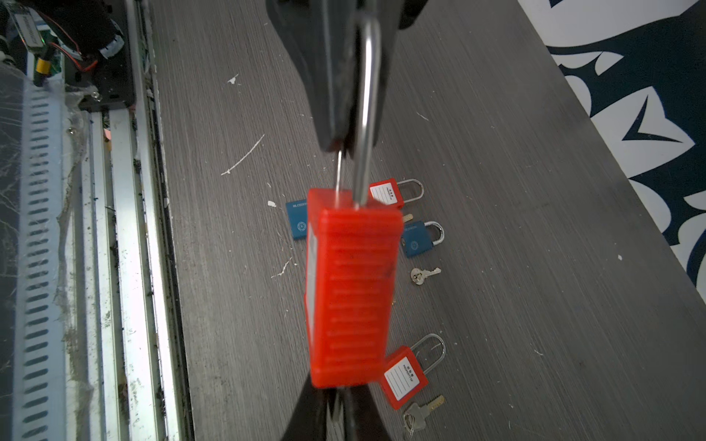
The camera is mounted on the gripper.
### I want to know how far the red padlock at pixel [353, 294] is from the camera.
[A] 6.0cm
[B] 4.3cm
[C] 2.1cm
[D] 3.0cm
[A] 6.0cm

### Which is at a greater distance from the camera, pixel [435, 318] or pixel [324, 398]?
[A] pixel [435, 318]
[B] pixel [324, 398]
[A] pixel [435, 318]

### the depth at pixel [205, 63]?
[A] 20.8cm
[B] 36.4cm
[B] 36.4cm

